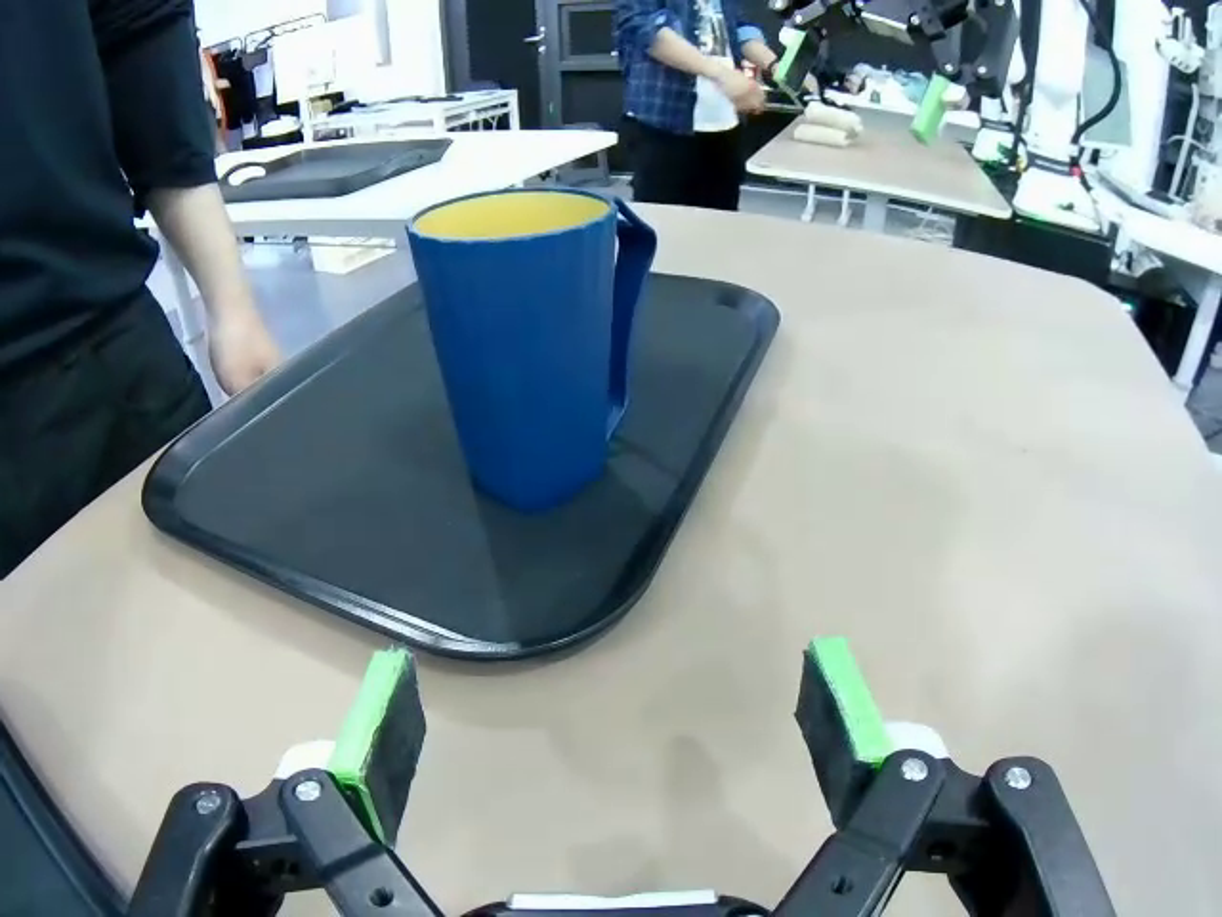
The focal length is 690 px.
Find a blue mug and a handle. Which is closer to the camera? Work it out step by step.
Blue mug: pixel (531, 297), depth ≈ 23.0 cm
Handle: pixel (638, 239), depth ≈ 28.6 cm
Comparison: 23.0 < 28.6
Closer: blue mug
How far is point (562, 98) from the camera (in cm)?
442.8
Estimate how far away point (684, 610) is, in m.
0.246
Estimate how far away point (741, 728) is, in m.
0.205
